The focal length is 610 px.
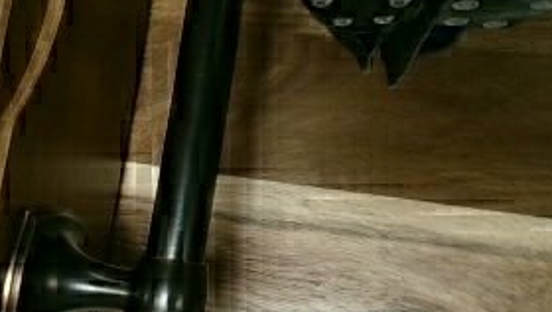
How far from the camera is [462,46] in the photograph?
28.7cm

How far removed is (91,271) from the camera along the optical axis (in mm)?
216

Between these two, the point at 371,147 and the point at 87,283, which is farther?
the point at 371,147

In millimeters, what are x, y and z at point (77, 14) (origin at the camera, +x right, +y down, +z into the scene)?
(-77, -55, 237)

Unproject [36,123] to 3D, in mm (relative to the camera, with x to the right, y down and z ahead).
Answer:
(-85, -11, 215)

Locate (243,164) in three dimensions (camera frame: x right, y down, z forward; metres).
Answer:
(-0.015, 0.004, 0.289)

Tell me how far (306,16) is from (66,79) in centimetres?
12.2

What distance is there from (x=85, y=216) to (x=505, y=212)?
0.599 feet

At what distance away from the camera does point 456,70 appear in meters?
0.285

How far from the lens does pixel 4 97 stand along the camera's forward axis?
8.07 inches

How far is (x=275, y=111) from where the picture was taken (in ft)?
0.957

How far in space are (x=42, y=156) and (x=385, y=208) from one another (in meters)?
0.148

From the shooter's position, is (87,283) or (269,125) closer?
(87,283)

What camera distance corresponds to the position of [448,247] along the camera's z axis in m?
0.269

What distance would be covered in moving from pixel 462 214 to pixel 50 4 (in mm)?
190

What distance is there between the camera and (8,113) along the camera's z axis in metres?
0.204

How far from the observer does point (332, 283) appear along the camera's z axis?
10.73 inches

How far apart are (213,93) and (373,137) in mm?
89

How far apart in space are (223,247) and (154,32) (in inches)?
4.48

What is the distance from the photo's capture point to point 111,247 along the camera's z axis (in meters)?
0.286
